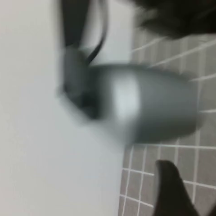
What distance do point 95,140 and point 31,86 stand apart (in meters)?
0.156

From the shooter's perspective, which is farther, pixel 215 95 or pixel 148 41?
pixel 148 41

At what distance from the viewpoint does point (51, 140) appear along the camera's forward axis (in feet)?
1.543

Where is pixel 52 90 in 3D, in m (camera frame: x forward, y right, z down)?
(0.485, -0.100, -0.031)

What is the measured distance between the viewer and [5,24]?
18.70 inches

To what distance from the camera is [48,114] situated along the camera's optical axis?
1.559ft

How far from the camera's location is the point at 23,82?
0.466 metres

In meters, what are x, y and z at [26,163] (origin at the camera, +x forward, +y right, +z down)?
(0.442, -0.132, 0.090)

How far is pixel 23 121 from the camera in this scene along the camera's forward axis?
1.486 ft

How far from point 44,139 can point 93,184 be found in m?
0.126

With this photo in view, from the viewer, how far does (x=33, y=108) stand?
0.464 metres

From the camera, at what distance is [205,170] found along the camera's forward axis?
0.361m

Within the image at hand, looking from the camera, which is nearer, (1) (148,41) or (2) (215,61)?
(2) (215,61)

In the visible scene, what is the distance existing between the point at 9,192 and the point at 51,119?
0.448 ft

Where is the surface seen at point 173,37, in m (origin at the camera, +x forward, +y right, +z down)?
(0.166, 0.039, -0.043)

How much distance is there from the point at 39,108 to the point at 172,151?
23.3 centimetres

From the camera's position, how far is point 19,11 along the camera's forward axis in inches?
19.37

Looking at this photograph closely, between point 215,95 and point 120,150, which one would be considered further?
point 120,150

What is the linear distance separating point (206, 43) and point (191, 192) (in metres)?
0.225

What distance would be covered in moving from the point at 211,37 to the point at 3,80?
13.34 inches

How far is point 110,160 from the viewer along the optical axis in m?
0.530
